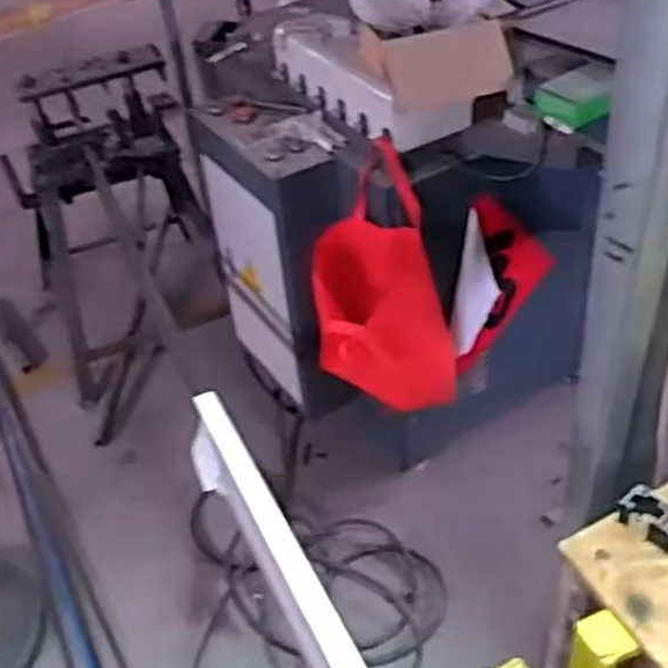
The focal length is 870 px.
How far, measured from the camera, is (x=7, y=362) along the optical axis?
101.48 inches

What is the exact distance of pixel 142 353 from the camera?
2380mm

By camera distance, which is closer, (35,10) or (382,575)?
(382,575)

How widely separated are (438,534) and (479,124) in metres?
0.930

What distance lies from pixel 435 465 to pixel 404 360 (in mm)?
492

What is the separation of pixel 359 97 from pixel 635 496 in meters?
0.927

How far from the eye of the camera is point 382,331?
5.164ft

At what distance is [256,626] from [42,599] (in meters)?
0.492

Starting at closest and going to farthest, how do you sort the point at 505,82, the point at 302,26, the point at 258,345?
the point at 505,82 < the point at 302,26 < the point at 258,345

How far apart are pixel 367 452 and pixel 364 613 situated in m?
0.380

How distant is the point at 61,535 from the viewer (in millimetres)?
2144

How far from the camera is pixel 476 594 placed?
1.832 meters

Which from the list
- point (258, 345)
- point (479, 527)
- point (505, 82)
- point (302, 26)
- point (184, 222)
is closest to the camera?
point (505, 82)

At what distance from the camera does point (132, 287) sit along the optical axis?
93.62 inches

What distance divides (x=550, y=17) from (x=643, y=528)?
1.060 metres

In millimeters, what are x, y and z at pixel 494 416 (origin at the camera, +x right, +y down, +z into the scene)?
(358, 178, 1914)

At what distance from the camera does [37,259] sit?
269.8cm

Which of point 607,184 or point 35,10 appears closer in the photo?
point 607,184

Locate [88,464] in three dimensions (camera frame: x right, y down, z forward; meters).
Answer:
(-0.620, 0.327, 2.280)

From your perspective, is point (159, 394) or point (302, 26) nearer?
point (302, 26)

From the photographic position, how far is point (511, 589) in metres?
1.802

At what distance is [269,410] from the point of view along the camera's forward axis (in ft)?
7.374

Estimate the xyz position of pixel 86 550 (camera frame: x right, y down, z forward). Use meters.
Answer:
(-0.577, 0.504, 2.118)
